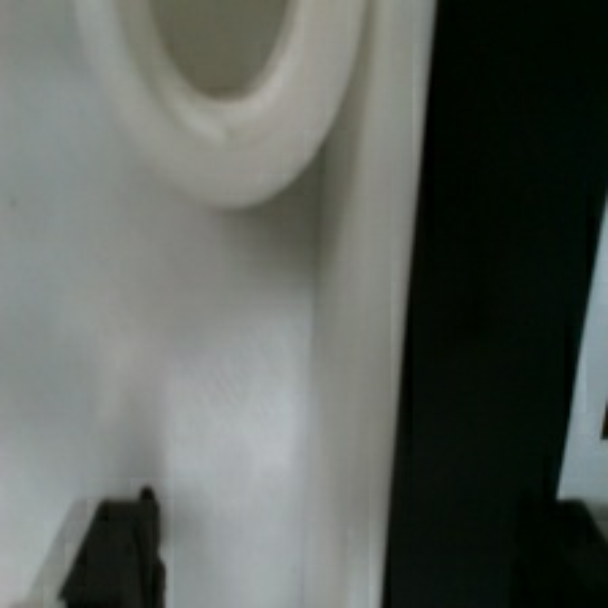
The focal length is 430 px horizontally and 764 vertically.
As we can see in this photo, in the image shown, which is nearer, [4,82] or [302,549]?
[4,82]

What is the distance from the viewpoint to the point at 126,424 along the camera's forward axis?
3.43 inches

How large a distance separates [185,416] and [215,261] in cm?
2.0

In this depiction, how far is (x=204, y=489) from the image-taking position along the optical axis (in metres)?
0.09

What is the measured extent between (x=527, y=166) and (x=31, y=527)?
10.7 cm

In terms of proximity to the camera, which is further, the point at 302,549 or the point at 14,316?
the point at 302,549

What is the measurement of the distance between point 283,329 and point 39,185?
4.7 cm

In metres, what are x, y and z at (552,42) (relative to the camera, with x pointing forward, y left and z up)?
(0.092, -0.052, 0.031)

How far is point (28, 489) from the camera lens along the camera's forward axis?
0.280 feet

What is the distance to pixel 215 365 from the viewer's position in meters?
0.09

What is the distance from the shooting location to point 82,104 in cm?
7.4

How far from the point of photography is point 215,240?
84mm

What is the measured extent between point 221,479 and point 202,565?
0.51 inches

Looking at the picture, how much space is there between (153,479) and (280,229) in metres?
0.04

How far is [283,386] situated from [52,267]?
4.6 cm

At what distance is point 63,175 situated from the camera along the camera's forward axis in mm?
76

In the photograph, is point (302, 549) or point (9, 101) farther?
point (302, 549)

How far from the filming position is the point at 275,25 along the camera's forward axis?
0.255ft

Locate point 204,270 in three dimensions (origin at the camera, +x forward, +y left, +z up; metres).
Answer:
(0.084, 0.020, 0.003)

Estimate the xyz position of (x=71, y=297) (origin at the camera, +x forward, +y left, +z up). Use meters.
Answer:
(0.080, 0.044, 0.000)

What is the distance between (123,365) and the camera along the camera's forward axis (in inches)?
3.33
